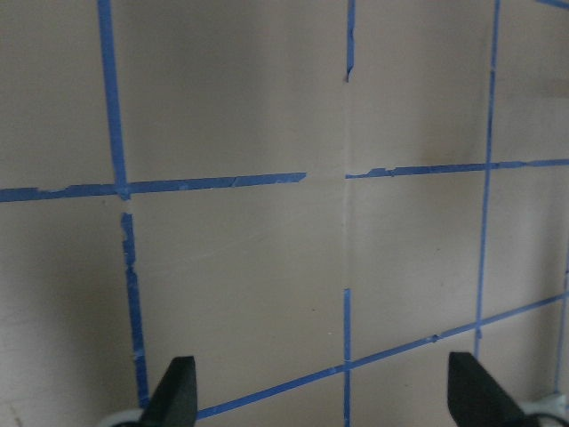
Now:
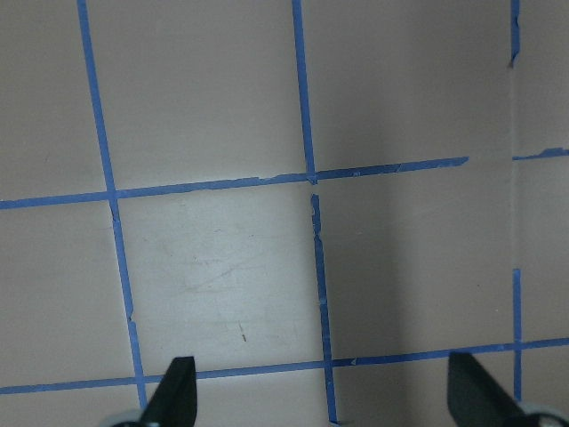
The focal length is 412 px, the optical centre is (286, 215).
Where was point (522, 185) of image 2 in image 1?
[353, 204]
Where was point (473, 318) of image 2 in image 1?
[308, 346]
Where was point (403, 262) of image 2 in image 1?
[237, 293]
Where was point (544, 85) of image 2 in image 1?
[373, 104]
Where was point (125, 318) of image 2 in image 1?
out of view
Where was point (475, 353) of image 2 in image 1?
[309, 382]
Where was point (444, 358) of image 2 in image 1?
[280, 394]
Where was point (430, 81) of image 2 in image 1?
[269, 84]
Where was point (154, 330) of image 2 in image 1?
out of view
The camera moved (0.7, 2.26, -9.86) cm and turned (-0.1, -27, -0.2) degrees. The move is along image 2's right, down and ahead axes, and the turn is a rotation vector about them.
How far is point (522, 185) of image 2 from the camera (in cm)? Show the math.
Match in image 1: (353, 204)
Lens distortion: small
Corrected for the turn = (353, 204) rotated by (0.1, 27, 0.2) degrees = (588, 201)
Disparity in x = 588 − 522 = 66 px
Pixels from centre = 588 − 286 = 302 px
Depth = (focal length × move right − pixels from centre × move ahead) / disparity = (412 × 0.7 − 302 × (-9.86)) / 66 = (288.4 − (-2977.72)) / 66 = 3266.12 / 66 = 49.5 cm
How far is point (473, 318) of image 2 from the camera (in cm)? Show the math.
Match in image 1: (308, 346)
Lens distortion: small
Corrected for the turn = (308, 346) rotated by (0.1, 27, 0.2) degrees = (524, 366)
Disparity in x = 524 − 473 = 51 px
Pixels from centre = 524 − 286 = 238 px
Depth = (focal length × move right − pixels from centre × move ahead) / disparity = (412 × 0.7 − 238 × (-9.86)) / 51 = (288.4 − (-2346.68)) / 51 = 2635.08 / 51 = 51.7 cm
